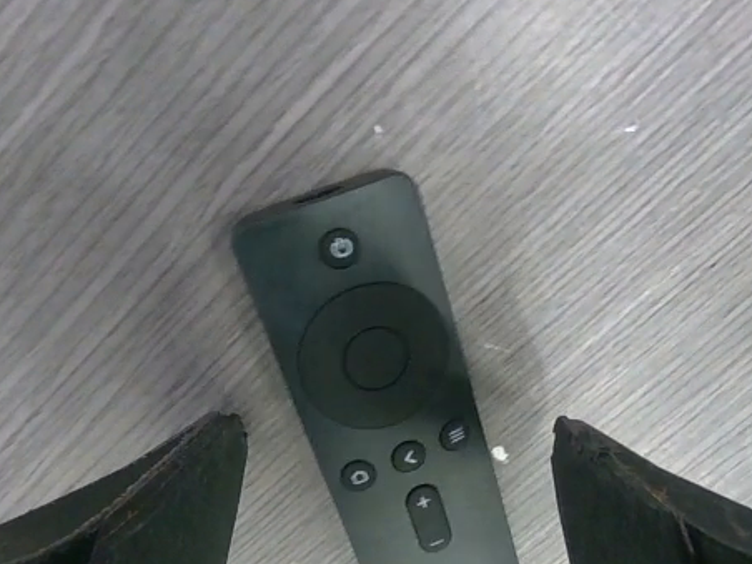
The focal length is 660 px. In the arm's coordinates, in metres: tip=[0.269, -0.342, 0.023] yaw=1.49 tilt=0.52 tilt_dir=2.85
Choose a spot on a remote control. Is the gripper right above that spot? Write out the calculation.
Remote control: at (338, 260)
Spot straight below the gripper: (397, 428)
Error right in the picture: about -0.012 m
Error up in the picture: about 0.040 m
Picture right, in the arm's axes = (cos(yaw), sin(yaw)) = (cos(1.49), sin(1.49)) = (0.081, 0.997)
Picture up, in the arm's axes = (-sin(yaw), cos(yaw)) = (-0.997, 0.081)
Move = error right * picture right + error up * picture up = -0.012 * (0.081, 0.997) + 0.040 * (-0.997, 0.081) = (-0.041, -0.009) m
Goal = tip + move = (0.269, -0.342) + (-0.041, -0.009) = (0.228, -0.351) m
Length of the move = sqrt((-0.041)^2 + (-0.009)^2) = 0.042 m
Lined up (within 0.02 m)? 0.042 >= 0.02, so no
